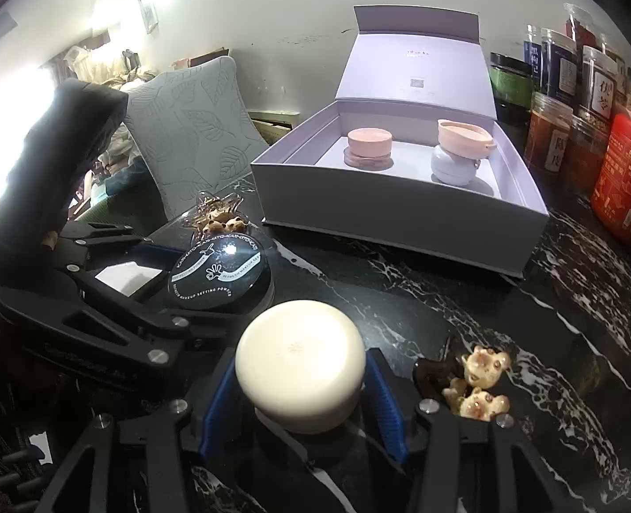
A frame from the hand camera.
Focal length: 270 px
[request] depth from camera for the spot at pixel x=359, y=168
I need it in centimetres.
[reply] 29.5 centimeters.
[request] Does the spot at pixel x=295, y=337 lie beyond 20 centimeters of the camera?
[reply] No.
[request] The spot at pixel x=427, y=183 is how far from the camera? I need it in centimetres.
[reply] 15.8 centimeters.
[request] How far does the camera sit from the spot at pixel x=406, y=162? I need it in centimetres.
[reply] 29.8 centimeters.
